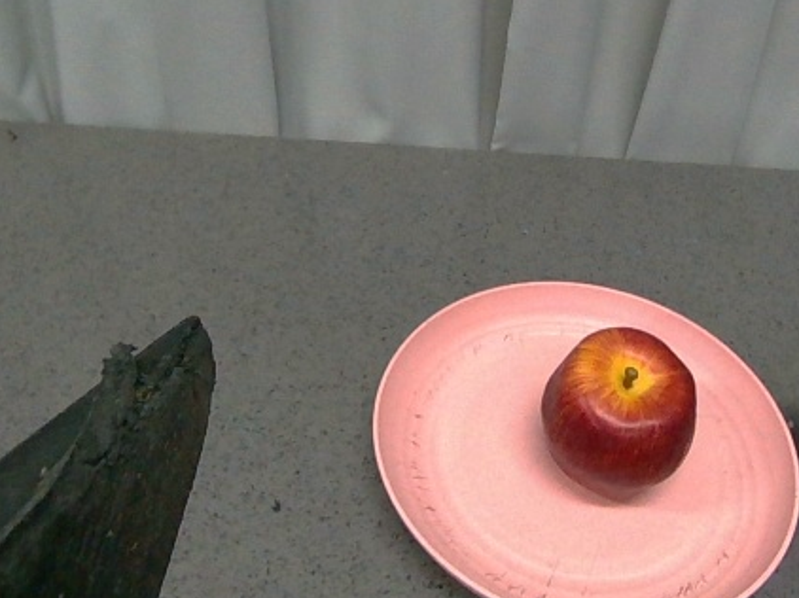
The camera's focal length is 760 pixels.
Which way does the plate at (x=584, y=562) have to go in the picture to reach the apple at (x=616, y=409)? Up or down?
up
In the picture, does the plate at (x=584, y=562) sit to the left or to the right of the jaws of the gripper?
right
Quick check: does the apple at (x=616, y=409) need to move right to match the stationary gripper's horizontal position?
nope
